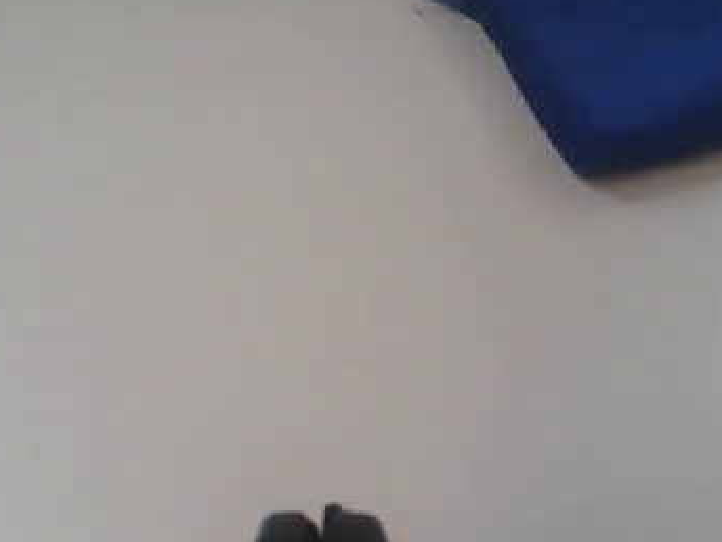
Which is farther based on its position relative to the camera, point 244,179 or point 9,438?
point 244,179

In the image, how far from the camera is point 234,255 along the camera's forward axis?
0.322m

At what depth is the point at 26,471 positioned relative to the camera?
26.9 cm

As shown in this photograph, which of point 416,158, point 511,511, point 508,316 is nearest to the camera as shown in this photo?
point 511,511

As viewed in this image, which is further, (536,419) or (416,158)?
(416,158)

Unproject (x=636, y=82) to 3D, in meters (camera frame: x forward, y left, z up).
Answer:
(0.339, -0.088, 0.060)

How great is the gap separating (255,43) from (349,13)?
40mm

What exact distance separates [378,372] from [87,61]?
0.201m

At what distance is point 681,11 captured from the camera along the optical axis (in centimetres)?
36.9

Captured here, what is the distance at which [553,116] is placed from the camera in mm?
343

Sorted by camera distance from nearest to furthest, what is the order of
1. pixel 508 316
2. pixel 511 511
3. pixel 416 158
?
pixel 511 511
pixel 508 316
pixel 416 158

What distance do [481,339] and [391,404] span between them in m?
0.033

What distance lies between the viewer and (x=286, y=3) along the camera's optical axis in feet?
1.388

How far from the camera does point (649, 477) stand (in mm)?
254

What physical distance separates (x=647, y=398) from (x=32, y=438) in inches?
6.47

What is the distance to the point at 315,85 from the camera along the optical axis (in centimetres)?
38.2

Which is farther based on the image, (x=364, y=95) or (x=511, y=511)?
(x=364, y=95)

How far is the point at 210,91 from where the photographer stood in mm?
385

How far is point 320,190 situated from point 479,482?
12.3 centimetres

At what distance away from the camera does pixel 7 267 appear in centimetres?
32.7

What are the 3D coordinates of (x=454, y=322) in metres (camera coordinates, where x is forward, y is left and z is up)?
(0.295, -0.027, -0.015)

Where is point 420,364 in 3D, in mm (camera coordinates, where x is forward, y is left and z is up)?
(285, -16, -26)

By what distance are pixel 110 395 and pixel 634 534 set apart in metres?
0.143
